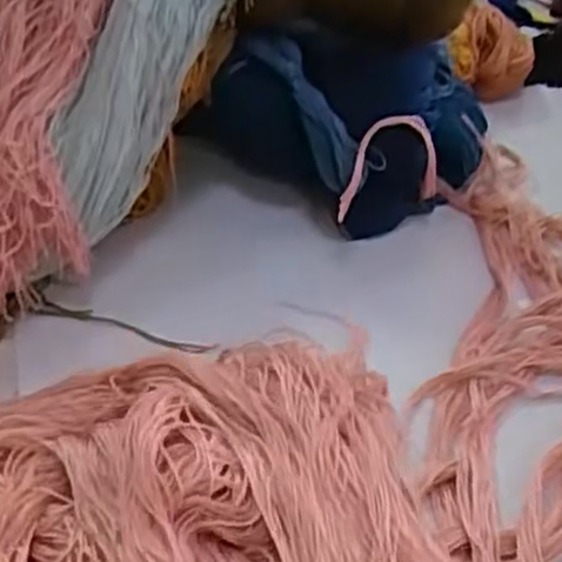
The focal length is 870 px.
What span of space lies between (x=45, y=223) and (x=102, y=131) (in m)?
0.060

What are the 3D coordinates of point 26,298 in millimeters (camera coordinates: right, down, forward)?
(-145, 10, 496)

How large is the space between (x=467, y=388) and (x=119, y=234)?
0.238 metres

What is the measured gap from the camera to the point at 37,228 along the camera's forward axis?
0.467 metres

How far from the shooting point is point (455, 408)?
0.453 m

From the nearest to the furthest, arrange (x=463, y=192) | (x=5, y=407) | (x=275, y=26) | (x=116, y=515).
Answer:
1. (x=116, y=515)
2. (x=5, y=407)
3. (x=275, y=26)
4. (x=463, y=192)

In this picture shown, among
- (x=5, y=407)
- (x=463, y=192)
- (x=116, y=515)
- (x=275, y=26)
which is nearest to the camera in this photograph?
(x=116, y=515)

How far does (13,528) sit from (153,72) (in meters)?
0.257

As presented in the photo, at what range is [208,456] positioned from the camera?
1.221ft

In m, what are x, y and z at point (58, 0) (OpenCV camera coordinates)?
(-0.119, -0.150, 0.463)

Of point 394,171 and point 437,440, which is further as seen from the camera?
point 394,171

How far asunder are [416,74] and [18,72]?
0.772 feet

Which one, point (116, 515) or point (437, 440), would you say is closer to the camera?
point (116, 515)

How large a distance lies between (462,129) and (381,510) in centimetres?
29.0

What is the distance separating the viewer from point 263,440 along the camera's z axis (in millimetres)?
400

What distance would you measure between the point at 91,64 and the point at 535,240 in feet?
0.956

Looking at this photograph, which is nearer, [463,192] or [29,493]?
[29,493]

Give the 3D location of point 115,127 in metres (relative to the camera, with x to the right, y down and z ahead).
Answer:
(-0.092, -0.085, 0.480)

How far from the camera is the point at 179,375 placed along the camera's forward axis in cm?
41.3

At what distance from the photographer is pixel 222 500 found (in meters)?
0.369

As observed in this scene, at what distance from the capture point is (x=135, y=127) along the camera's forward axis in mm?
489

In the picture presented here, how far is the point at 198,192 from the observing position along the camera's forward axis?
58.8 cm

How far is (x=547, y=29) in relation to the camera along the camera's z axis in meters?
0.749
